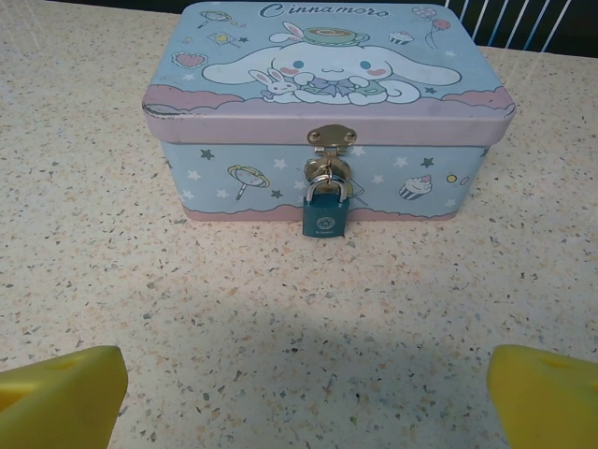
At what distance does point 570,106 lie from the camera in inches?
11.97

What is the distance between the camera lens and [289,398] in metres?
0.16

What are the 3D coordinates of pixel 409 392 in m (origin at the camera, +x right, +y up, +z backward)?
(0.048, -0.072, -0.160)

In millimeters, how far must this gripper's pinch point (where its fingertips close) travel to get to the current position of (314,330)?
85

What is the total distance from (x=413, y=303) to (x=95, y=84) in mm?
311

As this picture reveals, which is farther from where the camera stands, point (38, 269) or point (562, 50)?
point (562, 50)

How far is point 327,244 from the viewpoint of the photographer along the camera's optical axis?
0.689 ft

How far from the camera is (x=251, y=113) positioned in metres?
0.16

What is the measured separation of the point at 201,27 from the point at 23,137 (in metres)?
0.16

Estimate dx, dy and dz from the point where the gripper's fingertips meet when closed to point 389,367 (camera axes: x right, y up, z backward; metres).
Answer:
(0.039, -0.029, -0.074)

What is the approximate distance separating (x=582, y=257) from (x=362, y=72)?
16.3 centimetres

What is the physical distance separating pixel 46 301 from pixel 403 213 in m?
0.20

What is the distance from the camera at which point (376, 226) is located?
0.22m

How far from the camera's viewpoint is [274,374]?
0.537 ft

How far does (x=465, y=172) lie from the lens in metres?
0.19

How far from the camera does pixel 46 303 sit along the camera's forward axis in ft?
0.60

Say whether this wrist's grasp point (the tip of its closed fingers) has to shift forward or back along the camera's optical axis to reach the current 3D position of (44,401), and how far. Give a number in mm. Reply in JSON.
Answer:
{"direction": "back", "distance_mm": 26}

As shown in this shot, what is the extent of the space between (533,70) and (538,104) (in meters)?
0.06

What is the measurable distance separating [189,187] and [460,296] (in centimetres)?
15.4

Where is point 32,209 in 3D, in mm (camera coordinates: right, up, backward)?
(-165, 12, -222)

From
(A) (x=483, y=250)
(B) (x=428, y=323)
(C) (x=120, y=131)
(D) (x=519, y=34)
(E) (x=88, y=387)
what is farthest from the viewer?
(D) (x=519, y=34)

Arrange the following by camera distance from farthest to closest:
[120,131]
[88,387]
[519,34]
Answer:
1. [519,34]
2. [120,131]
3. [88,387]

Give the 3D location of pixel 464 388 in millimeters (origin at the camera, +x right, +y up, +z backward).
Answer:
(73, -71, -161)

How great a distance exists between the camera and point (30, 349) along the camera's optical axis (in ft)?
0.55

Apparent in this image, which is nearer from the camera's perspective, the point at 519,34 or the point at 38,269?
the point at 38,269

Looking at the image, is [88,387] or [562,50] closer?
[88,387]

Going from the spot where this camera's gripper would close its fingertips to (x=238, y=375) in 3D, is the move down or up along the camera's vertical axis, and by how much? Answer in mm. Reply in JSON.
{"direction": "down", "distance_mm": 31}
